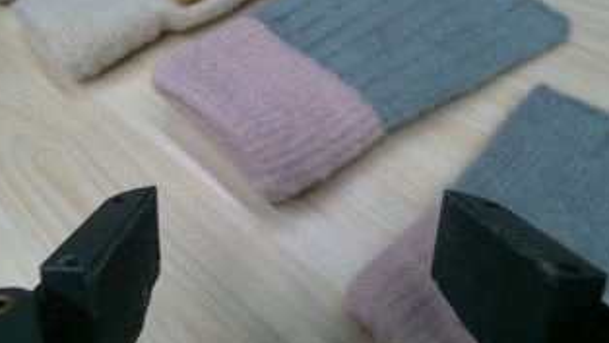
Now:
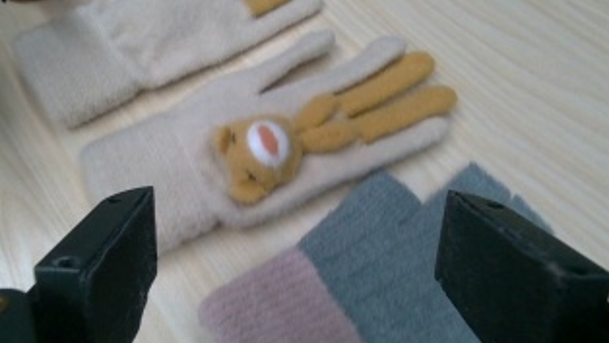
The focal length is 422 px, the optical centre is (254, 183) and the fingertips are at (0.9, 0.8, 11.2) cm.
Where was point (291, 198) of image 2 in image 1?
out of view
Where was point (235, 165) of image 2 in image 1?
out of view
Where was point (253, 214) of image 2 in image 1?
[197, 9]
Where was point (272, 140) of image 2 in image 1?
out of view
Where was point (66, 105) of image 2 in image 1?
out of view
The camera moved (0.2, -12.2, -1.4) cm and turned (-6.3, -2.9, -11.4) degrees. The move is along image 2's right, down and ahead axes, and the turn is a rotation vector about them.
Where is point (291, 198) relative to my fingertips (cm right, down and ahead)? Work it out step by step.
Same point in image 1: out of view, so can't triangulate
Estimated depth ≈ 20.7 cm
Right of the camera = (x - centre x) × depth / focal length = (291 - 254) × 20.7 / 422 = 1.8 cm
Down from the camera = (y - centre y) × depth / focal length = (198 - 183) × 20.7 / 422 = 0.7 cm
Offset = (right, down, depth) - fingertips = (1.8, 0.7, 20.7) - (0.9, 0.8, 11.2) = (0.9, -0.1, 9.5) cm
Would the fingertips close on that exact spot? no
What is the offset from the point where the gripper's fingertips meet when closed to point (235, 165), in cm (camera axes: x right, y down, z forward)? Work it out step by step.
Same point in image 1: out of view, so can't triangulate
Estimated depth ≈ 20.1 cm
Right of the camera = (x - centre x) × depth / focal length = (235 - 254) × 20.1 / 422 = -0.9 cm
Down from the camera = (y - centre y) × depth / focal length = (165 - 183) × 20.1 / 422 = -0.9 cm
Offset = (right, down, depth) - fingertips = (-0.9, -0.9, 20.1) - (0.9, 0.8, 11.2) = (-1.8, -1.7, 8.9) cm
Would the fingertips close on that exact spot? no
